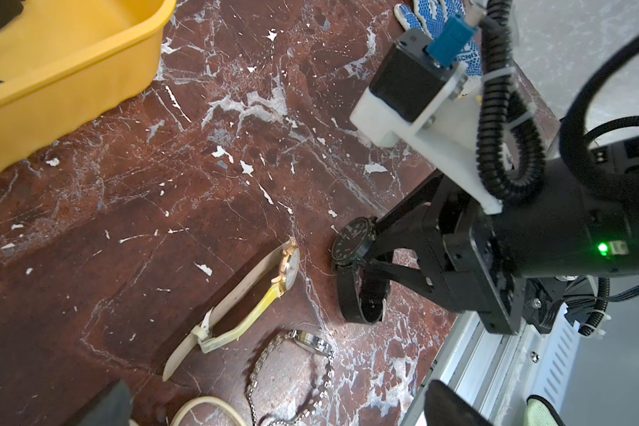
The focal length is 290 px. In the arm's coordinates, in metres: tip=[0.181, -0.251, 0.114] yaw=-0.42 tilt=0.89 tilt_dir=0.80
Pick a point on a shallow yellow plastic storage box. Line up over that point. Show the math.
Shallow yellow plastic storage box: pixel (74, 56)
Going straight down, the gripper lands at: (216, 372)
Offset right in the image ≈ -0.092 m
Offset up in the image ≈ 0.139 m
Image right, in the arm's axes = (cos(yaw), sin(yaw)) = (cos(-0.42), sin(-0.42)) = (0.913, -0.408)
Image up, in the arm's axes = (-sin(yaw), cos(yaw)) = (0.408, 0.913)
Move = offset right × image right + offset up × image up = -0.092 × (0.913, -0.408) + 0.139 × (0.408, 0.913) = (-0.027, 0.164) m
New position = tip + move = (0.181, -0.251) + (-0.027, 0.164) = (0.154, -0.087) m
Distance to move = √((-0.027)² + 0.164²) = 0.166 m
Lined up before the move (within 0.02 m)? 0.166 ≥ 0.02, so no
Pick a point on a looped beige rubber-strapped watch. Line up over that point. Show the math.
Looped beige rubber-strapped watch: pixel (283, 259)
Going straight down, the gripper lands at: (216, 372)
Offset right in the image ≈ 0.036 m
Offset up in the image ≈ 0.067 m
Image right, in the arm's axes = (cos(yaw), sin(yaw)) = (cos(-0.42), sin(-0.42)) = (0.913, -0.408)
Image up, in the arm's axes = (-sin(yaw), cos(yaw)) = (0.408, 0.913)
Move = offset right × image right + offset up × image up = 0.036 × (0.913, -0.408) + 0.067 × (0.408, 0.913) = (0.060, 0.046) m
New position = tip + move = (0.181, -0.251) + (0.060, 0.046) = (0.241, -0.205) m
Distance to move = √(0.060² + 0.046²) = 0.076 m
Lined up before the move (within 0.02 m)? 0.076 ≥ 0.02, so no
